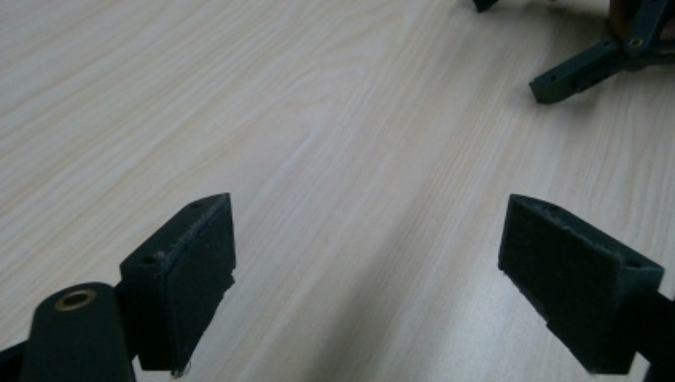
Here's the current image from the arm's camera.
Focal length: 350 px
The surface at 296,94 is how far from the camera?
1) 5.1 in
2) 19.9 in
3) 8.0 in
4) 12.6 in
3) 8.0 in
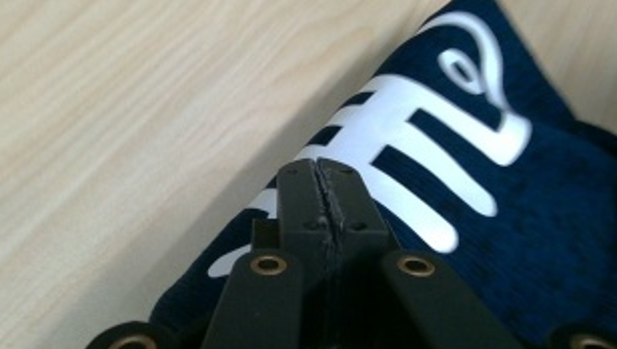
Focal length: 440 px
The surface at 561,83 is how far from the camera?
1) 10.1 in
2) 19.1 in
1) 10.1 in
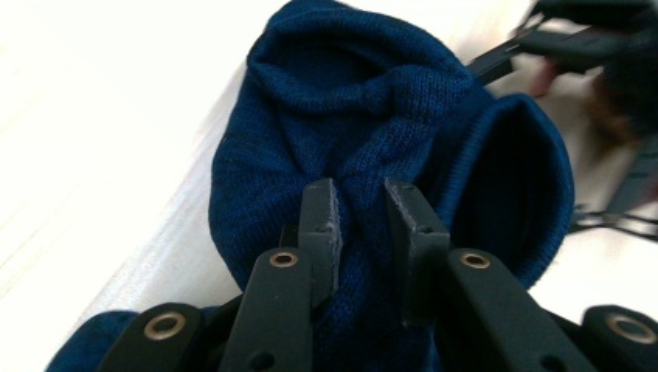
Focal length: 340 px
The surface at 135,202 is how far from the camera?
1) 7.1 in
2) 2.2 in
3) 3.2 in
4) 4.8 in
1) 7.1 in
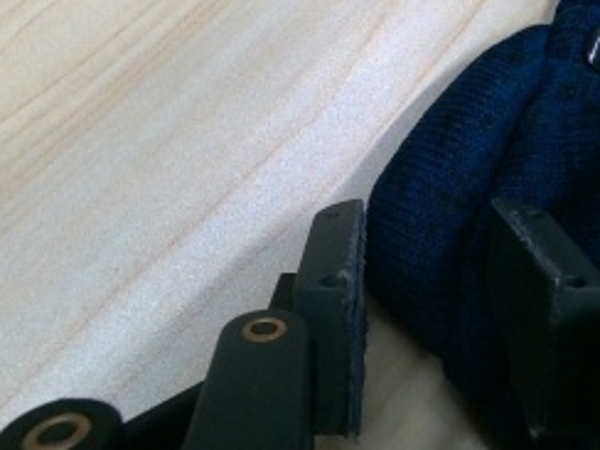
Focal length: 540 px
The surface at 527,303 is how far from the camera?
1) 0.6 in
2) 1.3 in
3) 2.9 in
3) 2.9 in
